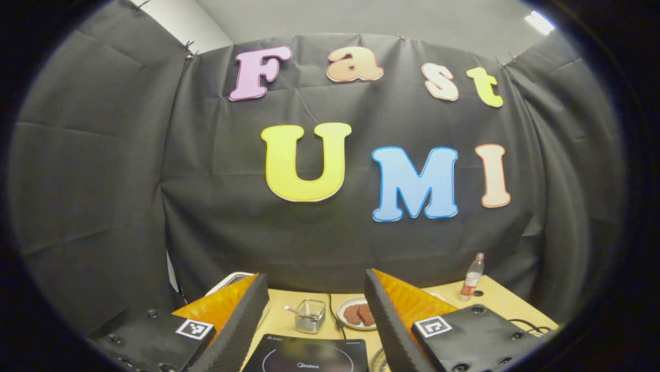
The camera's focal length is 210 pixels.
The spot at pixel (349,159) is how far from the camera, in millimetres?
About 774 mm.
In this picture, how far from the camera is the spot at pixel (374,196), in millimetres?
The camera is 765 mm from the spot at pixel (374,196).
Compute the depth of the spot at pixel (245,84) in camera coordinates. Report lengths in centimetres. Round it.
The spot at pixel (245,84) sits about 80 cm away.
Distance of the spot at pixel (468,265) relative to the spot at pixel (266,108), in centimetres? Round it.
It's about 122 cm.
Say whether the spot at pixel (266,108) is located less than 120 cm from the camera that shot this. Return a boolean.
true
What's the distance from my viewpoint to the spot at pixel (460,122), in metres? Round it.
About 0.76 m.
